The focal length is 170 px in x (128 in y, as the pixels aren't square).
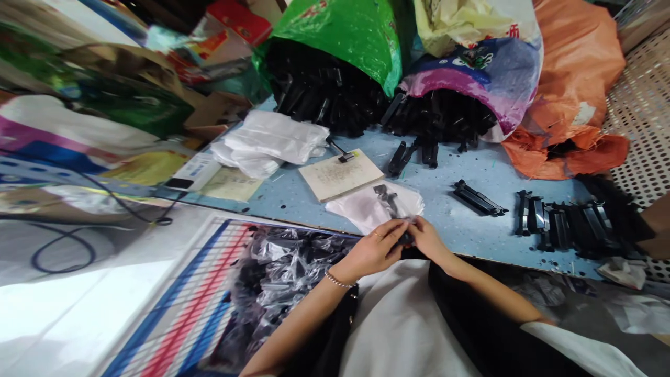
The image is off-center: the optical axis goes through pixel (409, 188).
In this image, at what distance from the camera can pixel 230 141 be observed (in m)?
0.43

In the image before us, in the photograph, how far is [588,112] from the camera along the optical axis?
0.52m

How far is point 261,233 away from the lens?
76.8 cm

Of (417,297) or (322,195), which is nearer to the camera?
(417,297)

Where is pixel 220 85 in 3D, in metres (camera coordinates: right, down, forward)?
(-1.156, -0.837, 1.008)

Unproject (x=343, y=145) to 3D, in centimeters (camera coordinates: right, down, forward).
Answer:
(-21.8, -18.9, 54.5)

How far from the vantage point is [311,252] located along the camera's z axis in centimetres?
69.0

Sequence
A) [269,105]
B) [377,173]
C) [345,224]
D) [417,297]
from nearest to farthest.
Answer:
1. [417,297]
2. [345,224]
3. [377,173]
4. [269,105]

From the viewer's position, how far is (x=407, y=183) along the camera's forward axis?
0.49 meters

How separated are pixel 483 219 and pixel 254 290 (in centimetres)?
105.2

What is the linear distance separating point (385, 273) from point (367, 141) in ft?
1.74

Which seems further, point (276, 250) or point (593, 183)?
point (276, 250)

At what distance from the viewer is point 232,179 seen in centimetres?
47.9

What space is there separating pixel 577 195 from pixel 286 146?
34.52 inches

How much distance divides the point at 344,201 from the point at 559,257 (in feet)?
1.95

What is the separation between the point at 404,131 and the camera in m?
0.55

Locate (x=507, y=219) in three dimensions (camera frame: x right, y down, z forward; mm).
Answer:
(279, 116, 469)

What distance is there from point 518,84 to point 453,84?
0.18 metres

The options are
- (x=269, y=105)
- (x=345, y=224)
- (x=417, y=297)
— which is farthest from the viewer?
(x=269, y=105)

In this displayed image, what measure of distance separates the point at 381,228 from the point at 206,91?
5.197 ft

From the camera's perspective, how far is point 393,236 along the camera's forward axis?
0.30 meters

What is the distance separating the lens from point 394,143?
554 millimetres
